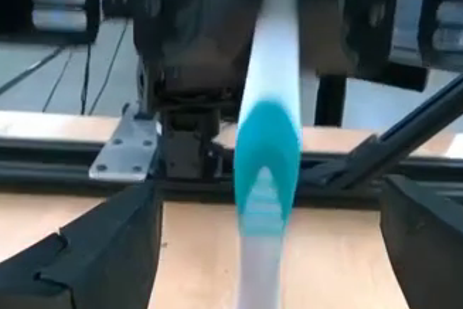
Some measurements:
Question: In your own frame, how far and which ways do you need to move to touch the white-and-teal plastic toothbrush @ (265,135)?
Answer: 0.1 inches left; 0.8 inches up; 0.7 inches back.

